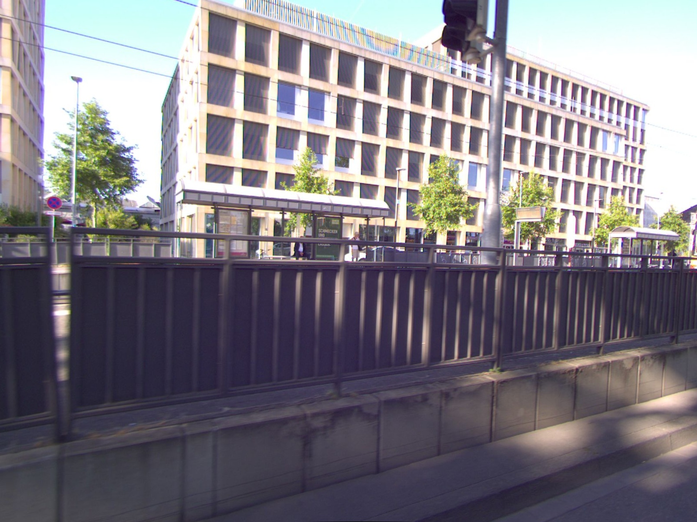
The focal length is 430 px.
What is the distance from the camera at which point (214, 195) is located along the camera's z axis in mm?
15095

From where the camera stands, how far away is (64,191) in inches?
906

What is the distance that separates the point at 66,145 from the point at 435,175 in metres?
26.3

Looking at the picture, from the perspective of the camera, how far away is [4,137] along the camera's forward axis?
3660cm

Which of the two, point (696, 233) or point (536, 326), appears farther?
point (696, 233)

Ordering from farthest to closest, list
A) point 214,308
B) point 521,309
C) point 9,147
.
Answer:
1. point 9,147
2. point 521,309
3. point 214,308

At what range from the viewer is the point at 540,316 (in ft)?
12.0

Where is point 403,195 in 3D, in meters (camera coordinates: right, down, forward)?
(5.52, -6.34, 42.80)

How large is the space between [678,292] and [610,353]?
1636mm

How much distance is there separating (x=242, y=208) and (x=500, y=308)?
15096mm

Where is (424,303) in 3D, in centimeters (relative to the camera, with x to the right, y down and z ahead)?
(53, 29, 297)

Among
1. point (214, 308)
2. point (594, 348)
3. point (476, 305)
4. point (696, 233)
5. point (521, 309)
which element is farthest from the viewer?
point (696, 233)

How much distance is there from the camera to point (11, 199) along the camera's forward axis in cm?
3924

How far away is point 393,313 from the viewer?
9.47ft

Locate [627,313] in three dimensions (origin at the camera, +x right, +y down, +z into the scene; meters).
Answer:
(2.84, 0.52, 4.25)

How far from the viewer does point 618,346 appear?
422cm

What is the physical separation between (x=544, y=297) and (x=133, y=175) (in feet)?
89.5

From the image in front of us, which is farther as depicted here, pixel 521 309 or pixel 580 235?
pixel 580 235

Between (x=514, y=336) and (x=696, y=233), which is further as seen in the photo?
(x=696, y=233)

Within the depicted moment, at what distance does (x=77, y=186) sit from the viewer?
25.6 meters

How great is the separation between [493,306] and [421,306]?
0.75m

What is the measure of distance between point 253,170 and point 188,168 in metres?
6.74

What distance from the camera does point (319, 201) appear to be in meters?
17.0
